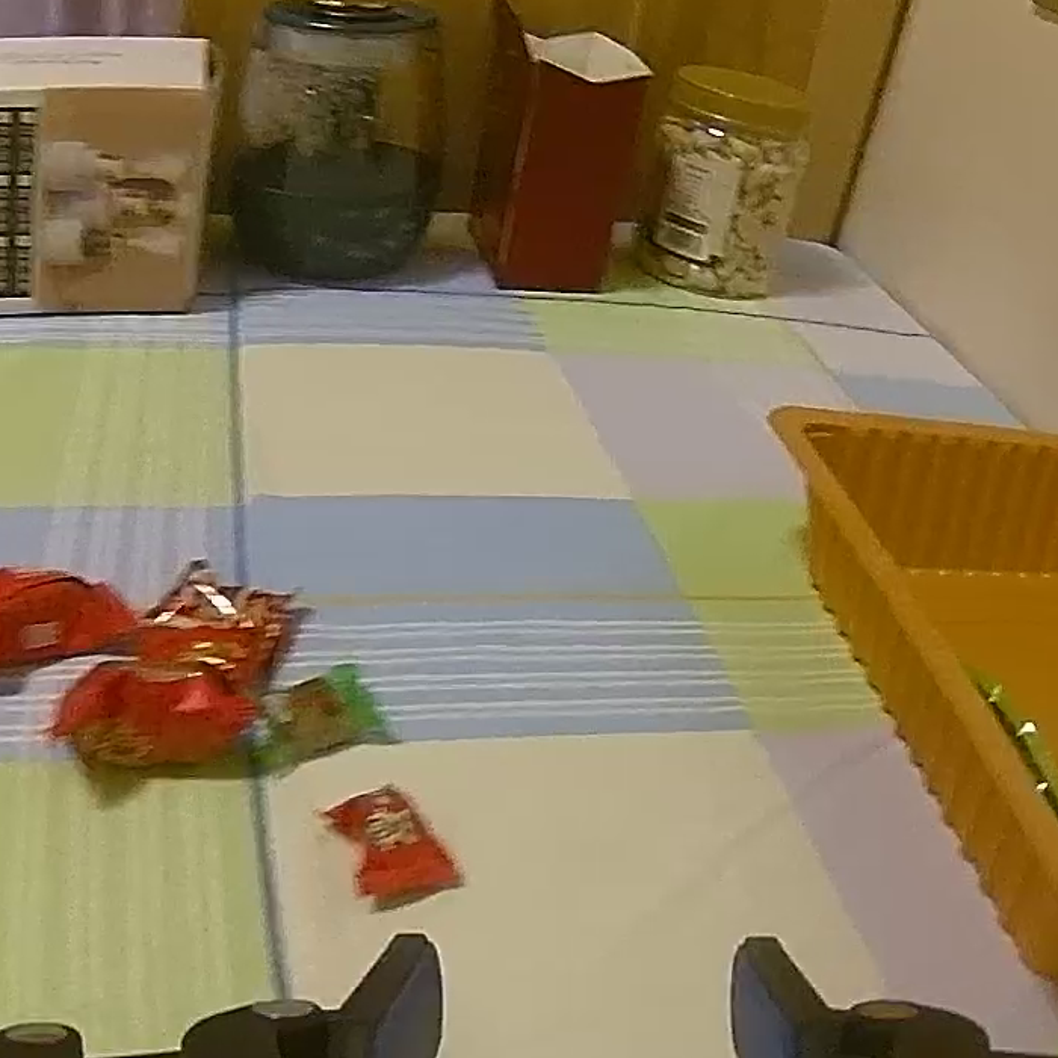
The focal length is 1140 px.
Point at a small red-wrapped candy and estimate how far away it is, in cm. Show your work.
Location: (407, 865)
Endpoints: (367, 793), (416, 896)
Span in pixels = sqrt((416 - 367)^2 + (896 - 793)^2) = 114 px
True span ≈ 3.4 cm
Distance from the camera = focal length * true span / span in pixels = 1140 * 3.4 / 114 = 34.0 cm
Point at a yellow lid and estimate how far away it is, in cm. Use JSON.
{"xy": [700, 86], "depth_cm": 63.9}
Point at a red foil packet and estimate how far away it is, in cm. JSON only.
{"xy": [121, 715], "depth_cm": 32.8}
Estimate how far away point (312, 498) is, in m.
0.47
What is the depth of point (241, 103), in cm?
56.7
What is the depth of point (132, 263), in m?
0.55
